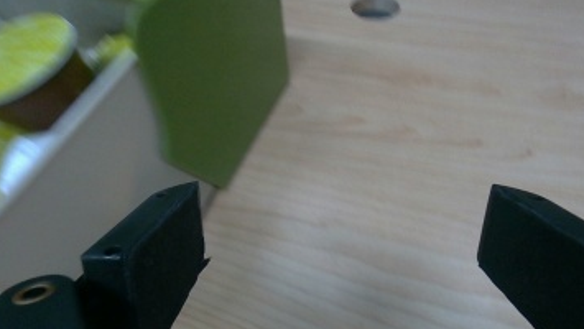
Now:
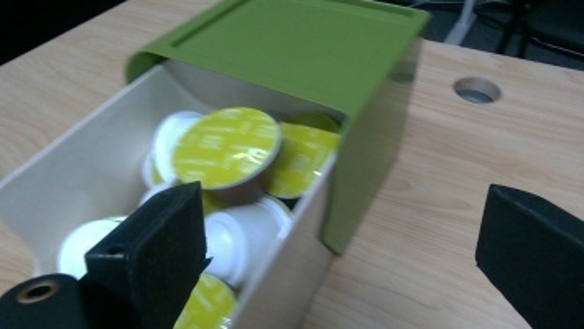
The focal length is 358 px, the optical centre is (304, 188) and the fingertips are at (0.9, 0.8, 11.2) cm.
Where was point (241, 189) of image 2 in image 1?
[39, 109]
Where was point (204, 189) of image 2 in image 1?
out of view
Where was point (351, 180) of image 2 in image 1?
[192, 90]
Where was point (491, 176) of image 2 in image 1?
[386, 90]
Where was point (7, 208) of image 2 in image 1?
out of view
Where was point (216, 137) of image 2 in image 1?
out of view
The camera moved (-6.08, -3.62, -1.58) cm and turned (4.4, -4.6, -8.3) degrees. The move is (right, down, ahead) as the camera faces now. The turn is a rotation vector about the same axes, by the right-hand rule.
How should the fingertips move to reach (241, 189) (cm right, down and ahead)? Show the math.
In image 1: (39, 109)
Lens distortion: small
With the camera's turn undone = (39, 109) rotated by (-4.4, 4.6, 8.3) degrees = (96, 108)
Disparity in x = 96 - 241 = -145 px
Pixels from centre = 96 - 304 = -208 px
Depth = (focal length · move right - pixels from centre · move ahead) / disparity = (358 · (-6.08) - (-208) · (-1.58)) / (-145) = (-2176.64 - 328.64) / (-145) = -2505.28 / (-145) = 17.3 cm
Right of the camera = (x - centre x) · depth / focal length = (241 - 304) · 17.3 / 358 = -3.0 cm
Down from the camera = (y - centre y) · depth / focal length = (189 - 188) · 17.3 / 358 = 0.0 cm
From the fingertips = (right, down, depth) - fingertips = (-3.0, 0.0, 17.3) - (0.9, 0.8, 11.2) = (-3.9, -0.8, 6.1) cm
Would the fingertips close on that exact spot? no
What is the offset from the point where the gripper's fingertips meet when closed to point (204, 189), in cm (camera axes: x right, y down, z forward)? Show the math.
In image 1: out of view, so can't triangulate
Estimated depth ≈ 16.0 cm
Right of the camera = (x - centre x) · depth / focal length = (204 - 304) · 16.0 / 358 = -4.5 cm
Down from the camera = (y - centre y) · depth / focal length = (189 - 188) · 16.0 / 358 = 0.0 cm
From the fingertips = (right, down, depth) - fingertips = (-4.5, 0.0, 16.0) - (0.9, 0.8, 11.2) = (-5.4, -0.8, 4.8) cm
Would the fingertips close on that exact spot? no
